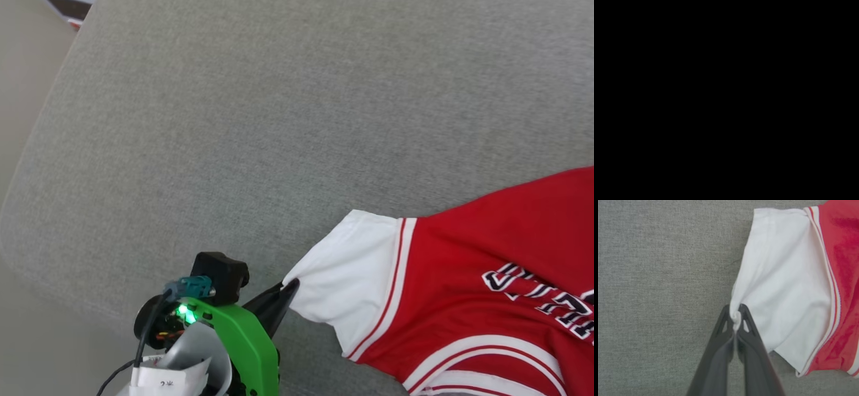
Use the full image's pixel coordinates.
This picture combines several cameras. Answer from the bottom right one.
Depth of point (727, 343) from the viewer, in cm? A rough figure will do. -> 8 cm
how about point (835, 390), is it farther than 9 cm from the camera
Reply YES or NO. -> YES
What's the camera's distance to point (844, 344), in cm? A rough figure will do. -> 17 cm
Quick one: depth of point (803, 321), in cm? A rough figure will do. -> 16 cm
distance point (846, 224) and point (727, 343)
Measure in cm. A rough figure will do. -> 19 cm
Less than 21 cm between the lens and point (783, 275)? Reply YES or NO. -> YES
